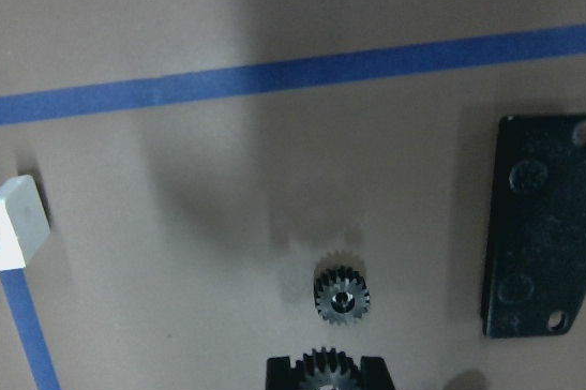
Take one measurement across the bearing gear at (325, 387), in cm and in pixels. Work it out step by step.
Physical size ≈ 1.7 cm
Opposite edges: (297, 387), (359, 387)
Apparent size = 359 − 297 = 62 px
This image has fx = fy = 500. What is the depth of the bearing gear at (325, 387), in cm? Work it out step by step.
Depth = focal length × physical size ÷ apparent size = 500 × 1.7 ÷ 62 = 13.7 cm
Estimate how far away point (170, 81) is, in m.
0.176
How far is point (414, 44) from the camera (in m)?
0.174
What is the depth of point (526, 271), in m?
0.192
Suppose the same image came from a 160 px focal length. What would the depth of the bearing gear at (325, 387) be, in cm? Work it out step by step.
Depth = focal length × physical size ÷ apparent size = 160 × 1.7 ÷ 62 = 4.4 cm
